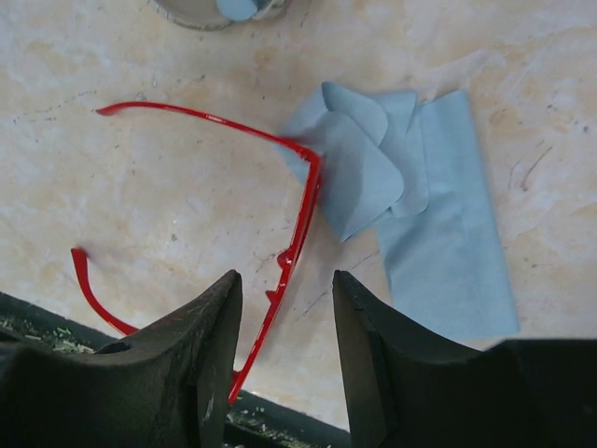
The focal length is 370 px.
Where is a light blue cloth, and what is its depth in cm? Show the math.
Location: (403, 175)
Opposite edges: (332, 228), (488, 193)
Size in the image = √((488 − 332)² + (228 − 193)²) = 160 px
Real size ≈ 8.5 cm
Distance from the camera = focal length × real size ÷ size in the image = 370 × 8.5 ÷ 160 = 19.7 cm
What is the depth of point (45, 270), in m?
0.26
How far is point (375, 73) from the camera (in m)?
0.20
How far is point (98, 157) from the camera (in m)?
0.24
